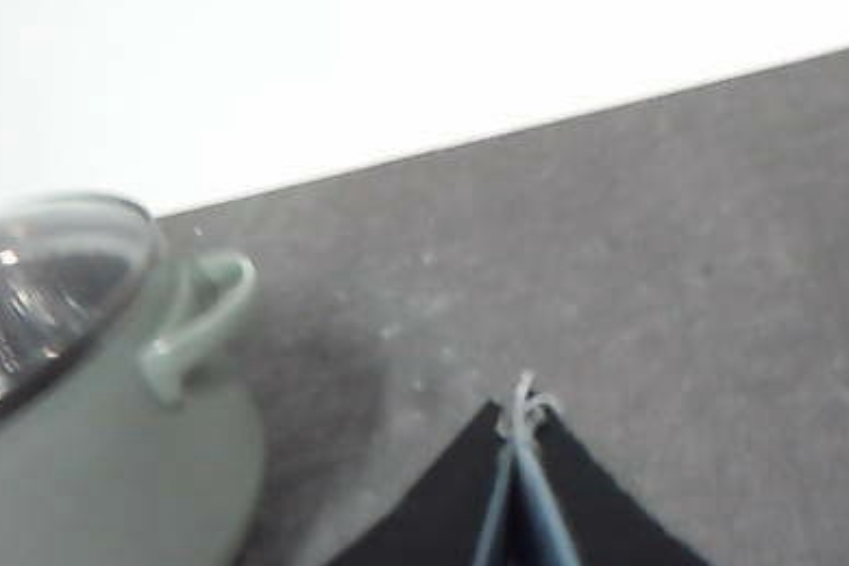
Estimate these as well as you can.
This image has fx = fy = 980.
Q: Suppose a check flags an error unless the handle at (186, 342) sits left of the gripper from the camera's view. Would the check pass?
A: Yes
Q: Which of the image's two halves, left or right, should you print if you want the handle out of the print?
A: Right
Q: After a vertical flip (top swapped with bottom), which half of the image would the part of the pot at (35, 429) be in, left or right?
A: Left
